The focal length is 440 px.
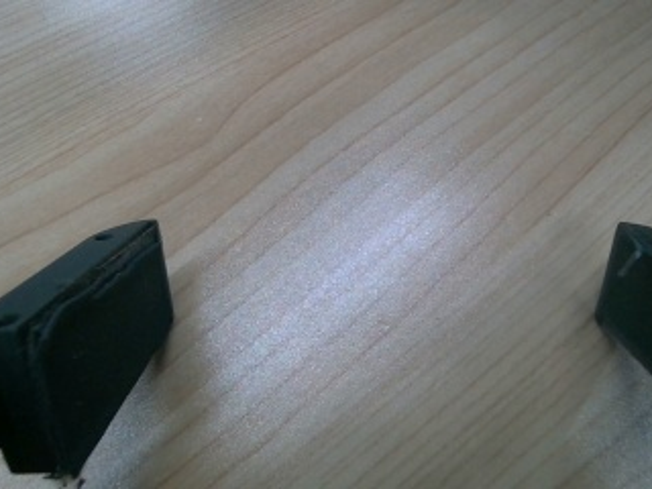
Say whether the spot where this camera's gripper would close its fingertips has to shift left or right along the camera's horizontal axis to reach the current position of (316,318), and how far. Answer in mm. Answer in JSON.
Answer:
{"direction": "left", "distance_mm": 20}

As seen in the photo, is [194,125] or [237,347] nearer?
[237,347]

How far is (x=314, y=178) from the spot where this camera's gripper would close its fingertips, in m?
0.03

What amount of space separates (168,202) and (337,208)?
4.1 centimetres

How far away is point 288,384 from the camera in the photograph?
3.64 inches

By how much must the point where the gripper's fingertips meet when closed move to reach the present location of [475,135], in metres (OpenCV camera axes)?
(0.022, -0.031, 0.003)

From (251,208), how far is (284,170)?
13 millimetres

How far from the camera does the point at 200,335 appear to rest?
97 mm

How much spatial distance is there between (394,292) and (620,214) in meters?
0.06

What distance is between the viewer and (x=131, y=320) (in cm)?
7.4

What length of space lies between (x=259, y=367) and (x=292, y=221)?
0.113 ft

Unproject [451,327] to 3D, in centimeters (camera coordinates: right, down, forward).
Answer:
(2.8, 1.8, 9.5)

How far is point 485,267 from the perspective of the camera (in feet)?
0.33

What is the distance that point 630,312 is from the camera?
7.6cm

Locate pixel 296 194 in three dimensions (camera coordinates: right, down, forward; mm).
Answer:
(-7, -12, 109)

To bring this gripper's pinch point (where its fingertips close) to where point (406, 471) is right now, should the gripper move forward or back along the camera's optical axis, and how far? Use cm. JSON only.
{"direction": "back", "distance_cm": 2.6}

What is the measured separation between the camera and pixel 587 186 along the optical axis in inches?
4.21

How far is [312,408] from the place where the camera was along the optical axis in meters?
0.09

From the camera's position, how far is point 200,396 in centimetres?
9.2

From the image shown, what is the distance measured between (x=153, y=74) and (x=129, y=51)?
1.2 cm

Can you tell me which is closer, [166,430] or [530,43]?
[166,430]

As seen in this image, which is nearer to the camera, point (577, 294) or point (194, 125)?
point (577, 294)

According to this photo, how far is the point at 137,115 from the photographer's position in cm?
12.0

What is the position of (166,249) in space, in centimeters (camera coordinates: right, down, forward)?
(-3.7, 0.1, 10.5)

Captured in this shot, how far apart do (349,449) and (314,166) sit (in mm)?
66
